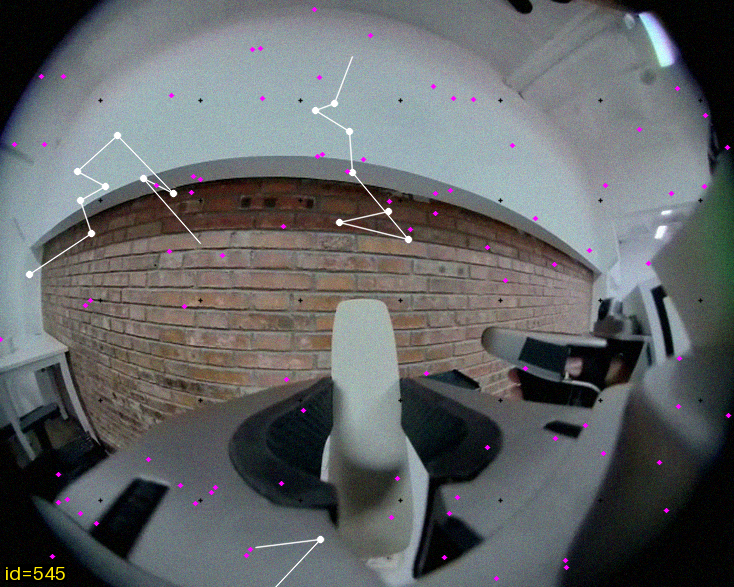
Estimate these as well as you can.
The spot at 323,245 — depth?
0.483m
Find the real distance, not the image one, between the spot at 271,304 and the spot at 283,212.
0.270m
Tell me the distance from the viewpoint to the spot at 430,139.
0.400m
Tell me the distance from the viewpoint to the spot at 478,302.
0.626m
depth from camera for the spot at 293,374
0.469m
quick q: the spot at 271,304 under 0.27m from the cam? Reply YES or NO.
NO
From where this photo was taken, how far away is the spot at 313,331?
0.482m
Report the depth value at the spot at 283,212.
0.452m
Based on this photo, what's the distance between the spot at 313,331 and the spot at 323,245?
0.251m
